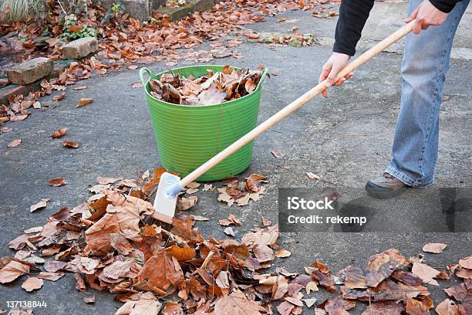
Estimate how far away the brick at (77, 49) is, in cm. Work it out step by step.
Endpoints: (62, 55), (98, 42)
True size: about 38.3 cm
Size in pixels = sqrt((98 - 62)^2 + (55 - 42)^2) = 38 px
Focal length: about 490 px
Distance from the camera = focal length * true size / size in pixels = 490 * 38.3 / 38 = 493.9 cm
